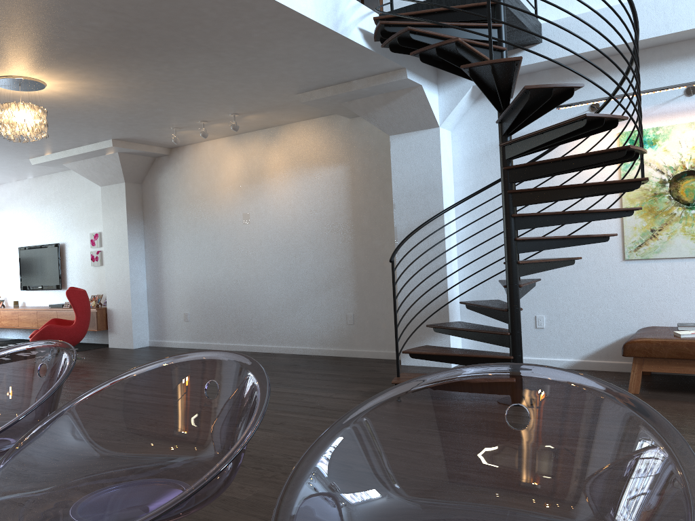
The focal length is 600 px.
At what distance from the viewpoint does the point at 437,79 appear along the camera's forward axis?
6333 mm

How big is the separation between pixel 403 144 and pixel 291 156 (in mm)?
1810

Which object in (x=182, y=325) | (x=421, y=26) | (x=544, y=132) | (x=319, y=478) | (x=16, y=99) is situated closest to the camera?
(x=319, y=478)

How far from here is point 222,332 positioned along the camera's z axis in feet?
28.0

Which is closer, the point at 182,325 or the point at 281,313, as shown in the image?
the point at 281,313

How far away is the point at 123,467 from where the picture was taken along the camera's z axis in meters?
1.21

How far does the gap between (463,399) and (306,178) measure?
6862 millimetres

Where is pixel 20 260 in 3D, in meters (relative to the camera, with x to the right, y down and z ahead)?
(-6.11, 0.01, 11.23)

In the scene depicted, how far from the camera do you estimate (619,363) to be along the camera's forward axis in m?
5.72

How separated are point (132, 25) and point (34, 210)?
7875 millimetres

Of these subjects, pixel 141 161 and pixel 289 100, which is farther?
pixel 141 161

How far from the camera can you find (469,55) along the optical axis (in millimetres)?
4152

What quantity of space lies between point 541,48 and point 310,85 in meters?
2.28

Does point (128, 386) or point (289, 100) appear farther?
point (289, 100)

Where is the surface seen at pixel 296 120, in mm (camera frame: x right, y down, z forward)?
(-641, -1776, 7625)

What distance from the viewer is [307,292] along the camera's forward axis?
7714 millimetres

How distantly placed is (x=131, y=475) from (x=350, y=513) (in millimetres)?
533

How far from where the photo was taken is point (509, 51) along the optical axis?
5.91m

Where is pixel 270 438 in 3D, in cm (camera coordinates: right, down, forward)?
(-53, 122, 411)

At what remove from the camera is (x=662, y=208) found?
548 cm

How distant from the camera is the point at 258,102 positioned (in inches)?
264

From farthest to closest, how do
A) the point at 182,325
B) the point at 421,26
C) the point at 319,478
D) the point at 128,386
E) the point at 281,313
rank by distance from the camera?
the point at 182,325, the point at 281,313, the point at 421,26, the point at 128,386, the point at 319,478

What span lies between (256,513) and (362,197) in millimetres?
4812
